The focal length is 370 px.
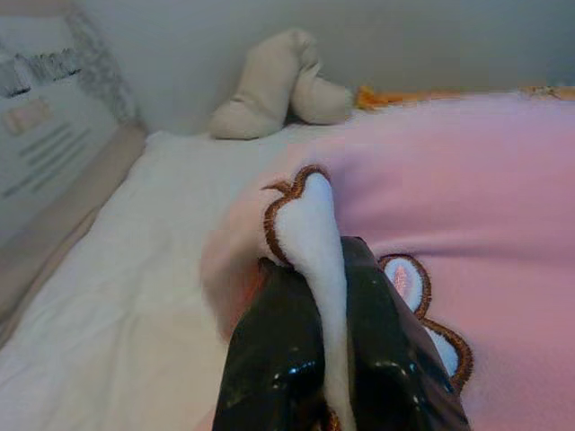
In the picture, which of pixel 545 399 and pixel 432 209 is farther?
pixel 432 209

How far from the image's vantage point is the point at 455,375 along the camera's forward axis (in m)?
0.08

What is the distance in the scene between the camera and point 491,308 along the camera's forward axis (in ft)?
0.30

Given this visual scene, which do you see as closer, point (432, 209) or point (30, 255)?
point (432, 209)

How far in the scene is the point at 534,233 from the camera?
10.4 centimetres

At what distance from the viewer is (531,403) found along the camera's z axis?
0.08m

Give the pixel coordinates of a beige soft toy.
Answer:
[274,85]

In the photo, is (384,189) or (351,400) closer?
(351,400)

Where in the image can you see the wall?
(403, 36)

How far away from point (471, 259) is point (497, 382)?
0.107 ft

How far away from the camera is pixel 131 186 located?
0.87m

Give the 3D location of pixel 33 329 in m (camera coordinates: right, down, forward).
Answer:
(-0.325, 0.144, 0.463)

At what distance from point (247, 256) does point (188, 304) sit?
1.431 feet

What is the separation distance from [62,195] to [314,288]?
80.2 cm

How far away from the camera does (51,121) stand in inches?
29.73

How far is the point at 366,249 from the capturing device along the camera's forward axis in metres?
0.08

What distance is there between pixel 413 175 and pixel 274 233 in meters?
0.06

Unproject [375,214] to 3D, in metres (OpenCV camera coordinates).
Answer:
(0.024, -0.001, 0.103)

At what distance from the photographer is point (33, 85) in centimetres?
72.9
